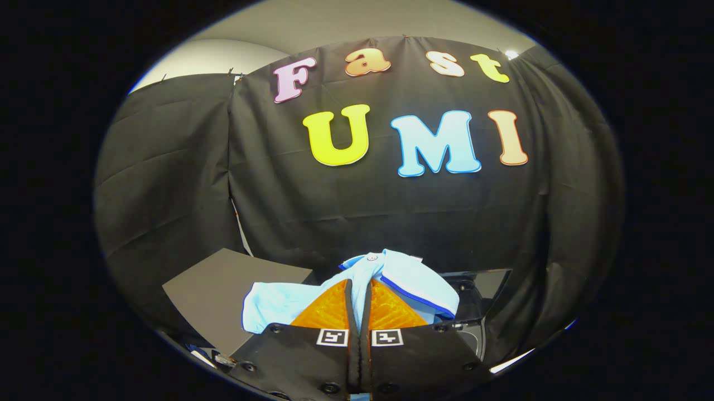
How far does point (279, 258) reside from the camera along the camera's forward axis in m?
0.96

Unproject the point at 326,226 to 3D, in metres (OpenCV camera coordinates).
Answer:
(-0.177, 0.108, 0.908)

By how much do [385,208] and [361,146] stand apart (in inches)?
13.24

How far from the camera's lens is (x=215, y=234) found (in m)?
0.71

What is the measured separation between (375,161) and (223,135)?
0.86 m

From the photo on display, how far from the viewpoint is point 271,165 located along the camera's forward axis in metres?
0.82

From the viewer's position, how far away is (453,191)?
2.309 ft

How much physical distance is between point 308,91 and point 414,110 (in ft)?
1.76

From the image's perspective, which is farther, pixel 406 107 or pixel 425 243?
pixel 425 243

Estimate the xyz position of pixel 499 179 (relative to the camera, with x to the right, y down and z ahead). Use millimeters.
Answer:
(601, -144, 620)

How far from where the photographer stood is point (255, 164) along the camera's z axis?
0.80 meters

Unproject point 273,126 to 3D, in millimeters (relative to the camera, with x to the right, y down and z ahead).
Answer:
(-450, -483, 766)

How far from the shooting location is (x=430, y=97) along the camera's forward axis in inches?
23.97

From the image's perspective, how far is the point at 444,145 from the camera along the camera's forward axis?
659 millimetres

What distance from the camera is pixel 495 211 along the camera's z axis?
26.21 inches

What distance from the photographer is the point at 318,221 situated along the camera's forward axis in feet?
2.97

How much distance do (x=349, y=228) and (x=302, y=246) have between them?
299 millimetres

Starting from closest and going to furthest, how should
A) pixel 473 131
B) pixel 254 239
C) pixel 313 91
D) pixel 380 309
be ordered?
pixel 380 309
pixel 473 131
pixel 313 91
pixel 254 239

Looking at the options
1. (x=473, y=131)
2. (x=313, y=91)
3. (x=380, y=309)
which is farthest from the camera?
(x=313, y=91)

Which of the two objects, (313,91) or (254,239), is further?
(254,239)

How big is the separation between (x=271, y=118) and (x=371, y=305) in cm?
100.8

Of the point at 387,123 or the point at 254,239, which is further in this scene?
the point at 254,239

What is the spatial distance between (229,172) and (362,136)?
2.385ft
